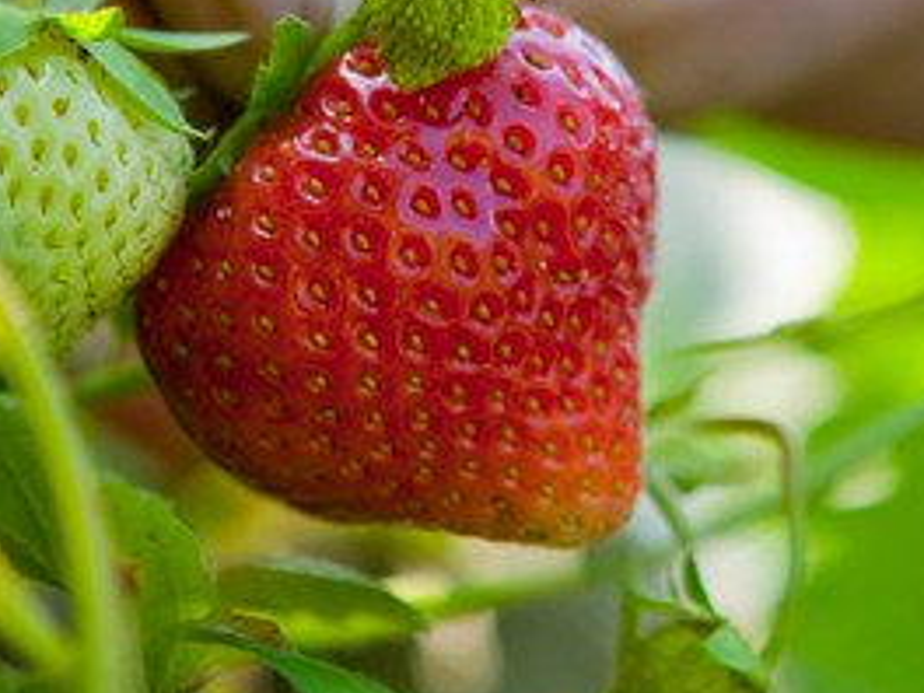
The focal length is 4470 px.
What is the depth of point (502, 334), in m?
0.331
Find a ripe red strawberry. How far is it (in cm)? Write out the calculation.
Pixel: (425, 295)
Opposite edges: (229, 470), (642, 113)
Size in the image = sqrt((642 - 229)**2 + (470 - 113)**2) = 546 px
True size ~ 4.0 cm
Depth = focal length * true size / size in the image = 4470 * 4.0 / 546 = 32.7 cm
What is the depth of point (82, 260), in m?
0.308
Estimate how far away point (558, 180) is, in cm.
33.3
